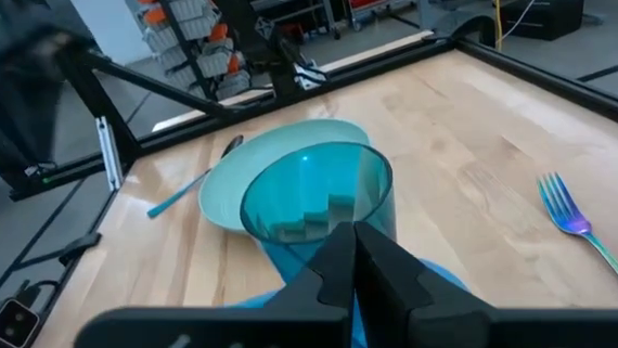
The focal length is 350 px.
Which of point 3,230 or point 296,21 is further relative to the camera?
point 296,21

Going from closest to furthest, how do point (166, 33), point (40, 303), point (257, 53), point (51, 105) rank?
point (51, 105) < point (40, 303) < point (257, 53) < point (166, 33)

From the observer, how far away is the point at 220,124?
2.390 ft

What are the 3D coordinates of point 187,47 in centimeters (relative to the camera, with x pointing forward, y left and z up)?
(225.1, 78.0, 81.2)

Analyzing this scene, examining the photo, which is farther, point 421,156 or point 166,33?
point 166,33

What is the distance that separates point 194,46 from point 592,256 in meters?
2.459

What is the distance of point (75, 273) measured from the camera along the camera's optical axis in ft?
1.543

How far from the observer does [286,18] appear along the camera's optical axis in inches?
138.69

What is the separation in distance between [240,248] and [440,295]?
1.225 feet

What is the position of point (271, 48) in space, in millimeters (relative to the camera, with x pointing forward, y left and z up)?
(656, 70, 236)

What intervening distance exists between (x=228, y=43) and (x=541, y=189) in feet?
7.904

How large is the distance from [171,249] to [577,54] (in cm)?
264.5

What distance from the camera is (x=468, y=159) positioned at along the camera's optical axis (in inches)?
16.48

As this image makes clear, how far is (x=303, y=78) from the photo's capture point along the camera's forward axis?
0.725 metres

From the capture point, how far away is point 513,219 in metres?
0.328

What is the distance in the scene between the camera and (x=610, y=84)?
1781 mm

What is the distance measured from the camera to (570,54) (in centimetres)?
215.5

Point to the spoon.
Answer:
(203,174)
